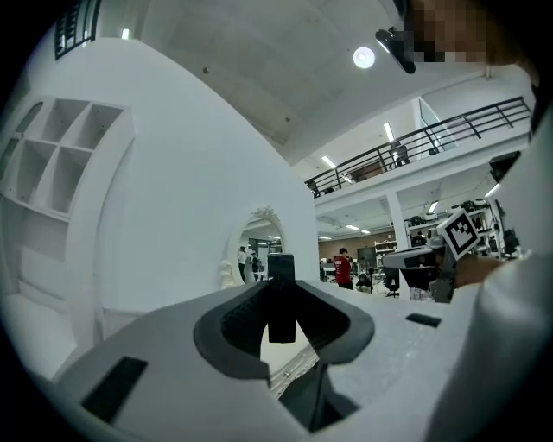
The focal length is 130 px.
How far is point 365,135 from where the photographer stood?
3.506 metres

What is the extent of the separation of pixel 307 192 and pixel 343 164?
101.49 inches

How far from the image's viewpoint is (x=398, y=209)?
2094mm

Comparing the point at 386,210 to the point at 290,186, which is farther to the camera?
the point at 386,210

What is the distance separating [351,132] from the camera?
138.66 inches

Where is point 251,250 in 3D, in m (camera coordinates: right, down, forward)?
(-0.186, 0.228, 0.910)

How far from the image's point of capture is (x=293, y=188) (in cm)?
143.9

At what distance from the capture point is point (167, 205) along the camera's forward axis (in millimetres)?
623

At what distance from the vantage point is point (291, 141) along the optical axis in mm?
4562

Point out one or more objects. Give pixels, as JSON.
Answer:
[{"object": "mirror", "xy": [260, 255]}]

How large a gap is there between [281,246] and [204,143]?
3.449ft

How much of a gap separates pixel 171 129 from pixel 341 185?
3.819m

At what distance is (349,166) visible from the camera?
10.814ft

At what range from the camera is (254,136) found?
121.6cm

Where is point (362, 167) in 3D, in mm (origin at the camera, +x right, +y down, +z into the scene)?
(2223, -1352, 2947)

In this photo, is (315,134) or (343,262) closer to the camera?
(343,262)

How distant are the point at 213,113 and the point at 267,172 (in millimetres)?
767

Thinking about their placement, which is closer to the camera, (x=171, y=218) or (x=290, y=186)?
(x=171, y=218)
